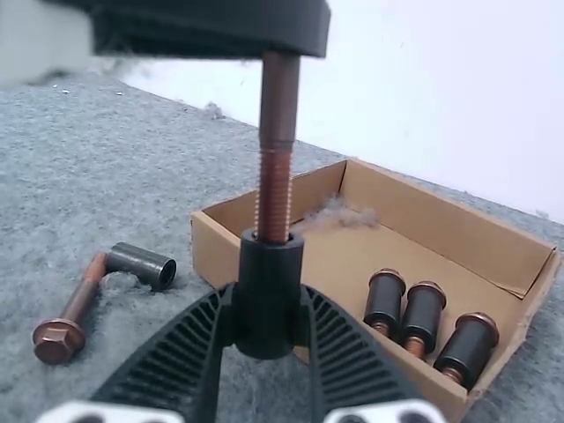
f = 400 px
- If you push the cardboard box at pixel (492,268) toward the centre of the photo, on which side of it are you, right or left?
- Right.
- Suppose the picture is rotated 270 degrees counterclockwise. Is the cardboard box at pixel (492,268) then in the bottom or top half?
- Bottom.
